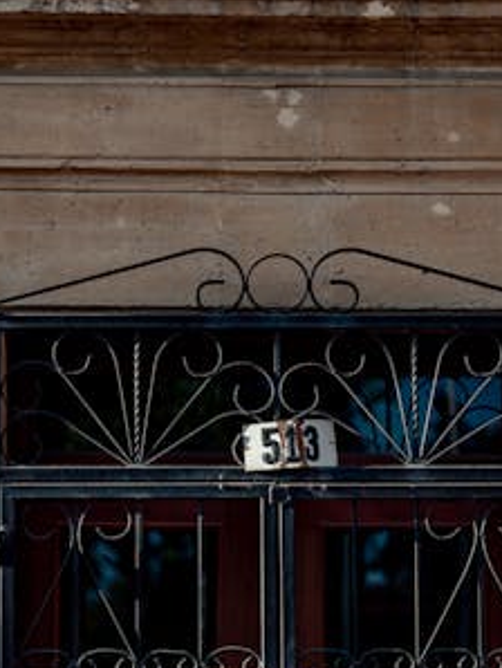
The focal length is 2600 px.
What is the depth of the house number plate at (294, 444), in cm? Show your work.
Endpoints: (238, 449), (336, 440)
Actual size: about 25.4 cm
Apparent size = sqrt((336 - 238)^2 + (449 - 440)^2) = 98 px
Depth = focal length * actual size / apparent size = 2600 * 25.4 / 98 = 673.9 cm
